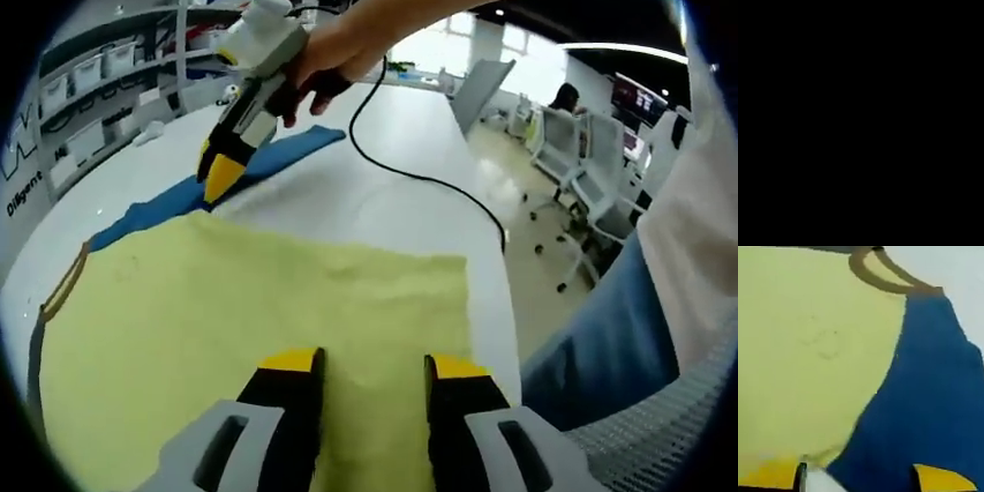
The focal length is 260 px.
Of the blue panel at (x=937, y=396) and the yellow cloth at (x=739, y=335), the one farther from the camera is the yellow cloth.
Out of the spot at (x=926, y=380) and the brown collar at (x=886, y=273), the one further from the camera is the brown collar at (x=886, y=273).
Of the spot at (x=950, y=393) and the spot at (x=838, y=288), the one farther from the camera is the spot at (x=838, y=288).
Along the viewing axis, the spot at (x=880, y=300) lies beyond the spot at (x=956, y=456) by 102 mm.
From where the picture was taken, the spot at (x=785, y=484) is about 89 mm away.
From the lens, the spot at (x=944, y=432) is about 165 mm away.
The direct distance between the brown collar at (x=886, y=273) and the blue panel at (x=937, y=396) works out to 176 mm.
